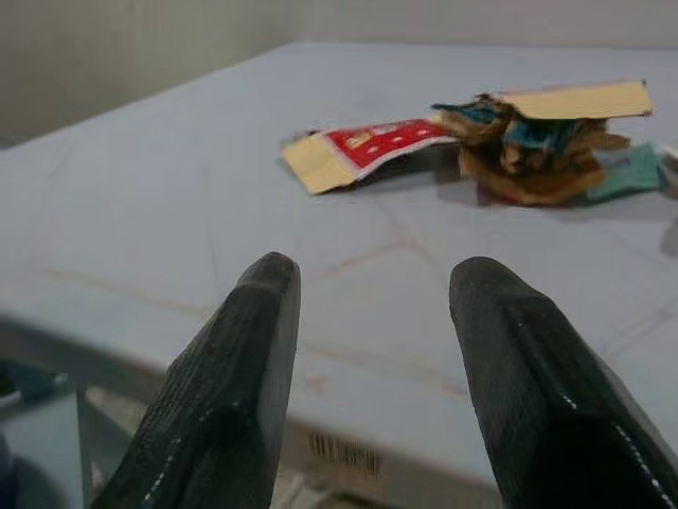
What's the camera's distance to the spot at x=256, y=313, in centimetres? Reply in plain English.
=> Relative to the camera, the spot at x=256, y=313 sits at a depth of 7.0cm.
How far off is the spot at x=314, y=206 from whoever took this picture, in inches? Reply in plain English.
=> Measured from the camera, the spot at x=314, y=206 is 11.6in away.
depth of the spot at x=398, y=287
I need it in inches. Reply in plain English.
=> Relative to the camera, the spot at x=398, y=287 sits at a depth of 8.9in.
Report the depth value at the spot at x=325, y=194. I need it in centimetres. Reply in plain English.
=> The spot at x=325, y=194 appears at a camera distance of 30.6cm.
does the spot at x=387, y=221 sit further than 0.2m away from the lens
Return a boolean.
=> True
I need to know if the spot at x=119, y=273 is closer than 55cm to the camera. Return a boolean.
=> True
